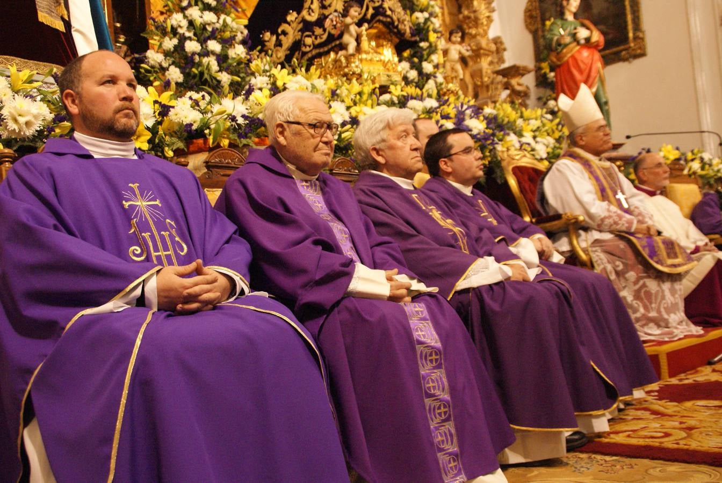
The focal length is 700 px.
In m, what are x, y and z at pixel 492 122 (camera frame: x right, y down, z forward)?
(1.14, -1.03, 6.05)

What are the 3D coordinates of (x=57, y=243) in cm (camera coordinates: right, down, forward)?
(-100, 1, 230)

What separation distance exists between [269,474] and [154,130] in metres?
2.24

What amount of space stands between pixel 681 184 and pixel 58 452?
22.9 ft

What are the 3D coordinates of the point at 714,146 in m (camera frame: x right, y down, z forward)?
(5.25, -1.41, 10.42)

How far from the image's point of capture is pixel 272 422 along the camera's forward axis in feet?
7.15

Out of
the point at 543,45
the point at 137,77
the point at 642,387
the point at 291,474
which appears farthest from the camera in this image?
the point at 543,45

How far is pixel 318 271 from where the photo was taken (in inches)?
114

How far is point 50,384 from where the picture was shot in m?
2.11

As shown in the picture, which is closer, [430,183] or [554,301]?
[554,301]

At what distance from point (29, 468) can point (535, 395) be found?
2.13 m

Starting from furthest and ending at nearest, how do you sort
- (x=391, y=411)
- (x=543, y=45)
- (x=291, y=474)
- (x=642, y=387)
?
1. (x=543, y=45)
2. (x=642, y=387)
3. (x=391, y=411)
4. (x=291, y=474)

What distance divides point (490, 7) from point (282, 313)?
29.3 ft

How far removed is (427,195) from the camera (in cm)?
418

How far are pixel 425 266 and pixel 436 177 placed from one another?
42.3 inches

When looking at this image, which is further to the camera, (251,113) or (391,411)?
(251,113)

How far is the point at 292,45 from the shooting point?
7.33 meters

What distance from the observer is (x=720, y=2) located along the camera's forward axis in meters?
10.5

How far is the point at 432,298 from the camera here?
3164 mm

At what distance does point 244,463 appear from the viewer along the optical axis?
2.10 m

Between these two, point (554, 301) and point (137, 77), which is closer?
point (554, 301)

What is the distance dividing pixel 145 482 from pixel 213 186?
2071 mm

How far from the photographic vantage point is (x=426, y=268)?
11.8 ft
